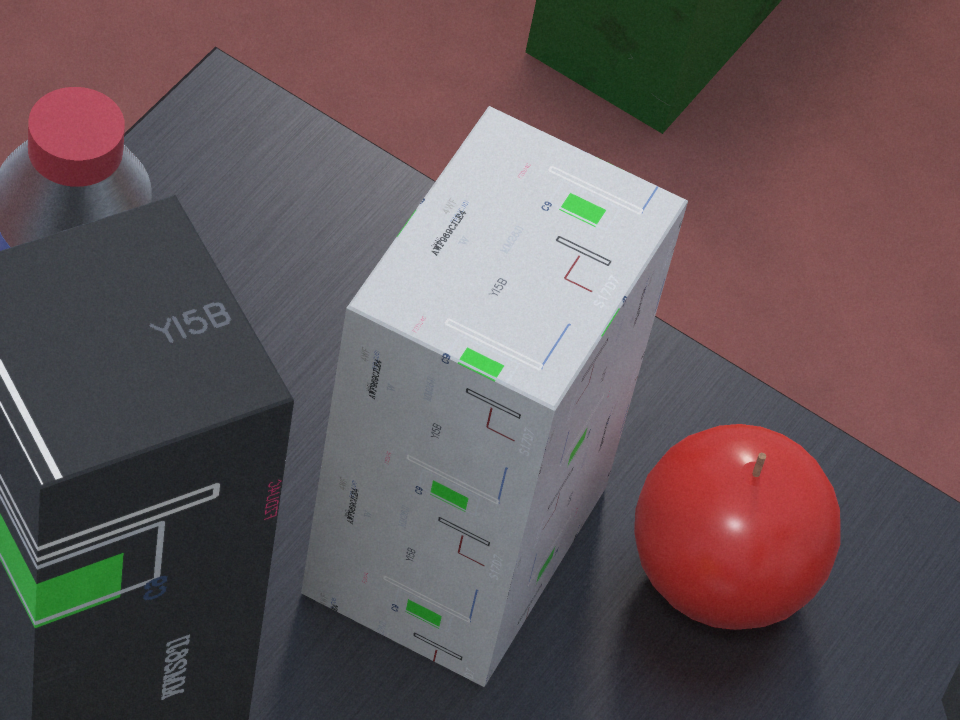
What's the depth to the box at 485,391? Answer in meters.
About 0.930 meters.
Under 6 meters from the camera, the spot at pixel 891,79? Answer yes or no.
Yes.
Hey, which is nearer the camera, the spot at pixel 632,483 or the spot at pixel 50,547?
The spot at pixel 50,547.
How far does the box at 485,391 sit from the spot at pixel 727,437? Answer in meters.
About 0.140 meters.
depth from camera for the spot at pixel 432,706
Answer in meters.
About 1.039 meters.
